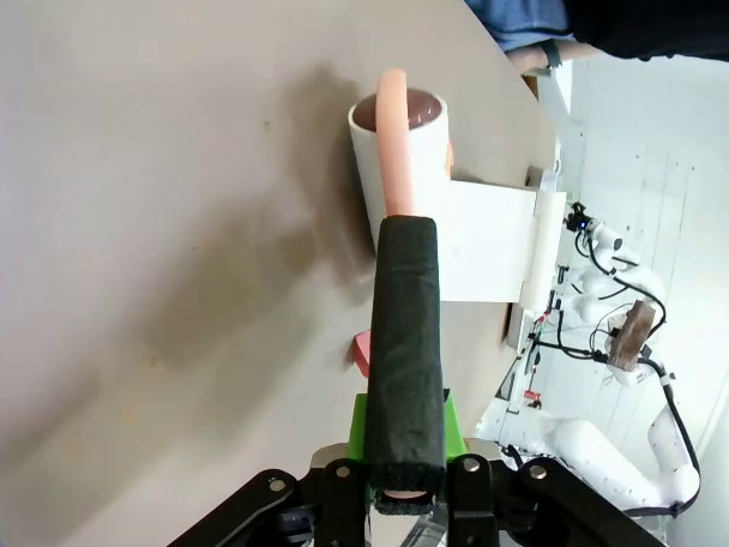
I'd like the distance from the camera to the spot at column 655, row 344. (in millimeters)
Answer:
Around 3187mm.
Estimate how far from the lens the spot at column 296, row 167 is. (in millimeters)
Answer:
Around 185mm.
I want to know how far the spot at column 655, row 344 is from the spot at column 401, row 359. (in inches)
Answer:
Straight line: 158.7in.
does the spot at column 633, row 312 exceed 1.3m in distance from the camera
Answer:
No
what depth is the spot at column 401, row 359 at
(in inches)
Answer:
Estimated at 4.6in.
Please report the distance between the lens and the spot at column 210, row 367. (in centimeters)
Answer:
Estimated at 16.2cm.
